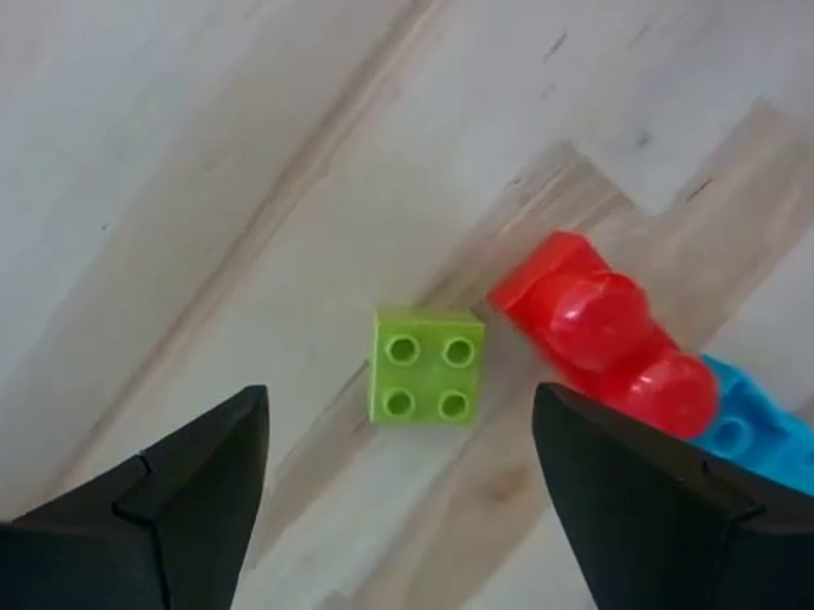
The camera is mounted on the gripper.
Please find the distance between the small lime-green studded plastic brick and the gripper's fingertips. -> 53 millimeters
